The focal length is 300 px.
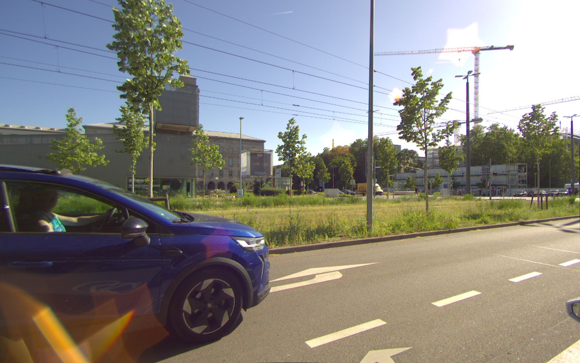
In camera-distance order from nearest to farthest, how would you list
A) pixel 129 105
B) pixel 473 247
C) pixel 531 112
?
pixel 129 105 → pixel 473 247 → pixel 531 112

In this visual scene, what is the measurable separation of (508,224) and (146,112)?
12.5m

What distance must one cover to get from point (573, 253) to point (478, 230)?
278cm

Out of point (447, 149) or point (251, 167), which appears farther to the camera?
point (251, 167)

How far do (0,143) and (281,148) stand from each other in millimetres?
27709

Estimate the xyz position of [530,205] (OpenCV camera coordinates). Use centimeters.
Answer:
(1337, 115, 1668)

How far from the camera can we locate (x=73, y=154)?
25.8 metres

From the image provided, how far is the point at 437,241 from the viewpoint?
25.1 ft

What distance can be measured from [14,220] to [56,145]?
28.9 metres

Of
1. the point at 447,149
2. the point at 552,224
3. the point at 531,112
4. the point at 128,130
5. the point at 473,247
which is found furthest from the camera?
the point at 447,149

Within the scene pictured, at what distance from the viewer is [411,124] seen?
40.7 feet

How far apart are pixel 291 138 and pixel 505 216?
13.0 metres

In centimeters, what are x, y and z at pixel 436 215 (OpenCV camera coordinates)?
(541, 114, 1113)

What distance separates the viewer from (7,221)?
3.04m

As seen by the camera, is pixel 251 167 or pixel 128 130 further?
pixel 251 167

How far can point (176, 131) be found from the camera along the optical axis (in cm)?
3841

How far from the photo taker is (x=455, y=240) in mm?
7757

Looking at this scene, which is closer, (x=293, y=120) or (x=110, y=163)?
(x=293, y=120)

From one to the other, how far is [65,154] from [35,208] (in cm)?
2903

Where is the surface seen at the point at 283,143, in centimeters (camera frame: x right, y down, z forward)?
(-58, -269, 2094)

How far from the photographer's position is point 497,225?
10747mm

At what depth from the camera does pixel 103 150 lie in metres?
31.9

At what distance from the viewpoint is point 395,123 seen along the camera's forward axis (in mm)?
11603
